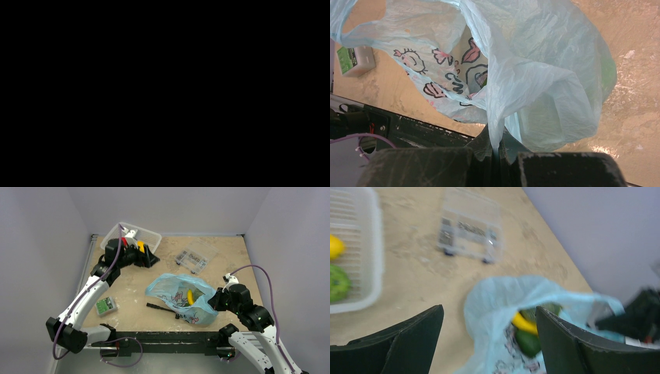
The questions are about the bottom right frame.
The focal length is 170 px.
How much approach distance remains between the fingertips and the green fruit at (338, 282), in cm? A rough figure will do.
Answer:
12
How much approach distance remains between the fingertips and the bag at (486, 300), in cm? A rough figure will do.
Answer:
16
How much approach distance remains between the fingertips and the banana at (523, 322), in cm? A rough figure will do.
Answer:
15
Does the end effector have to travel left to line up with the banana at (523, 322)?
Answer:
no
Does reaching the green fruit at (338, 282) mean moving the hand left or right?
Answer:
left
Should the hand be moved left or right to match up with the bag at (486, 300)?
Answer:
left
